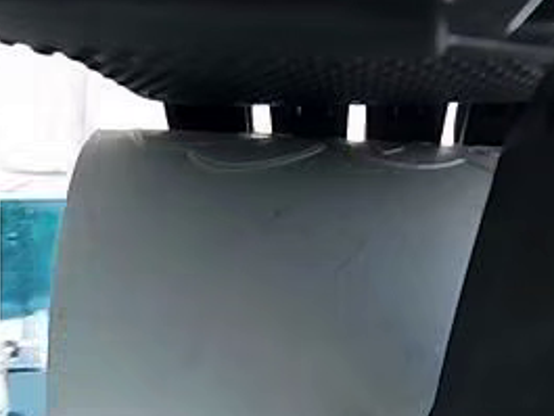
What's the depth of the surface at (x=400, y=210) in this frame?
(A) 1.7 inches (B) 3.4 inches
(B) 3.4 inches
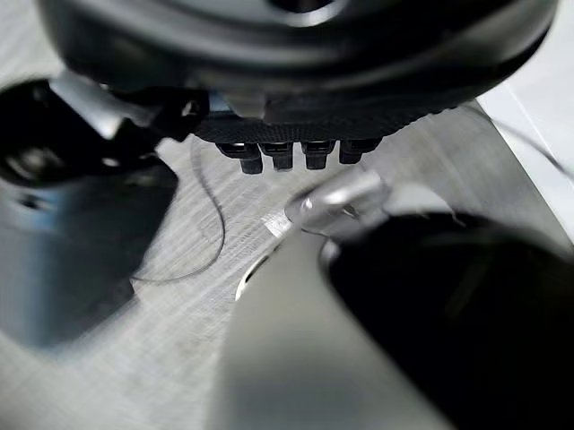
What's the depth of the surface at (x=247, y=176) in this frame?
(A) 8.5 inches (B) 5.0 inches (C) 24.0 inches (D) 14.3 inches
(C) 24.0 inches
